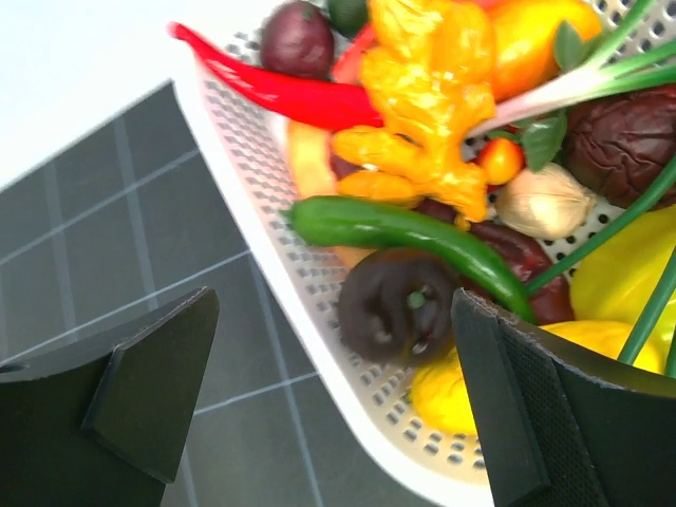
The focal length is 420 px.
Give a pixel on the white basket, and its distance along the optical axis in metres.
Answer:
[277,248], 0.228 metres

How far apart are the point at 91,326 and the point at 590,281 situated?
1.330 ft

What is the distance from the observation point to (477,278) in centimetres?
21.4

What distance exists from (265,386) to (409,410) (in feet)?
0.428

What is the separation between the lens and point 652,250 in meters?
0.197

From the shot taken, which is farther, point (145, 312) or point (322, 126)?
point (145, 312)

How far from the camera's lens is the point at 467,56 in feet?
0.657

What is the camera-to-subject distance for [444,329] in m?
0.192

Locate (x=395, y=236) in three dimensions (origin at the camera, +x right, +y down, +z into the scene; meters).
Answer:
(0.031, -0.009, 0.227)

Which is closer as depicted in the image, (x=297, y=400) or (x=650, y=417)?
(x=650, y=417)

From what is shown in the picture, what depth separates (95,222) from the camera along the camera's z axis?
401mm

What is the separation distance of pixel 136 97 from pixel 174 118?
0.058 m

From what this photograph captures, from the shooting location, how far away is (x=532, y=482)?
0.089 metres

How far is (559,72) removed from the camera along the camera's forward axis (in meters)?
0.219

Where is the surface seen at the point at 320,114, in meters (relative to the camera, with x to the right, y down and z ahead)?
(-0.012, -0.089, 0.265)

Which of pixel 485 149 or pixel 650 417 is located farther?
pixel 485 149

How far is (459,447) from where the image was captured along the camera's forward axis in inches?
8.05

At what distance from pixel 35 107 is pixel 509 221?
17.40 inches
